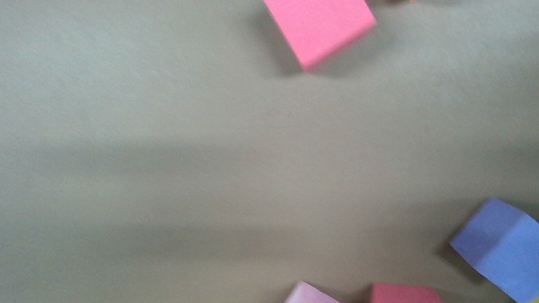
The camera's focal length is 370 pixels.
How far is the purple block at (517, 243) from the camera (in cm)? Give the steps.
Actual size ≈ 5.9 cm
Opposite edges: (488, 279), (536, 221)
Size in pixels = √((536 − 488)² + (279 − 221)²) = 75 px
Depth = focal length × actual size ÷ size in pixels = 370 × 5.9 ÷ 75 = 29.1 cm
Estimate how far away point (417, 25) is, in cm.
31.3
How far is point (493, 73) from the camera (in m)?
0.320
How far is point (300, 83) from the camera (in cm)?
32.8
